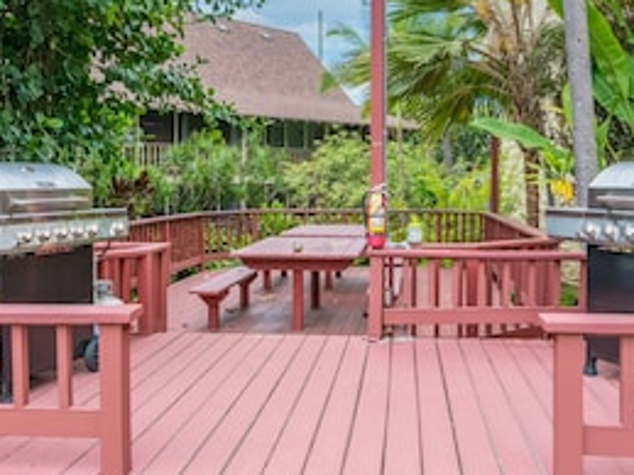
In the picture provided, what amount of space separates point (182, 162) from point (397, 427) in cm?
784

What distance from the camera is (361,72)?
27.6 ft

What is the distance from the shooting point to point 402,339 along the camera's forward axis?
4532 mm

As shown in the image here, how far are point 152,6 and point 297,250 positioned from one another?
88.4 inches

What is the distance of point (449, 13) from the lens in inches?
277

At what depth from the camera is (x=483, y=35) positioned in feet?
23.1

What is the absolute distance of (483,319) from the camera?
14.3 feet

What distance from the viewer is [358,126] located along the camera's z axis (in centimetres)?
1973

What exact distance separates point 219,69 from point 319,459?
52.1ft

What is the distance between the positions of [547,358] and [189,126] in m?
12.8

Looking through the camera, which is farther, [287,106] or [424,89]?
[287,106]

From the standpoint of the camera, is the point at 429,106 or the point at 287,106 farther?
the point at 287,106

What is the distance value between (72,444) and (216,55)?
16279 mm

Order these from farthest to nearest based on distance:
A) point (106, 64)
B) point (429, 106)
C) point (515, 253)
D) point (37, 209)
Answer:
point (429, 106) > point (106, 64) > point (515, 253) > point (37, 209)

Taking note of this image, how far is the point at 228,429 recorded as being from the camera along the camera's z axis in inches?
118

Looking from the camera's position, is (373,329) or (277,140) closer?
(373,329)

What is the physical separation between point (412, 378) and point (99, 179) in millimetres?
3736

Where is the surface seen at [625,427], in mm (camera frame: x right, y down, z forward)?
(1030, 623, 2303)

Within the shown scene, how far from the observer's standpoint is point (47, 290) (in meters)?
3.61

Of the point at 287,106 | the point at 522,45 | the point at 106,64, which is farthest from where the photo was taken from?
the point at 287,106

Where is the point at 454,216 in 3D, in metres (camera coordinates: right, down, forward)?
(1.89, -0.31, 9.34)

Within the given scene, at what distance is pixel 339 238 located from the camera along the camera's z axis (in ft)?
22.4

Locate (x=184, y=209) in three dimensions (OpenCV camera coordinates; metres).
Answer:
(-1.93, -0.45, 10.23)
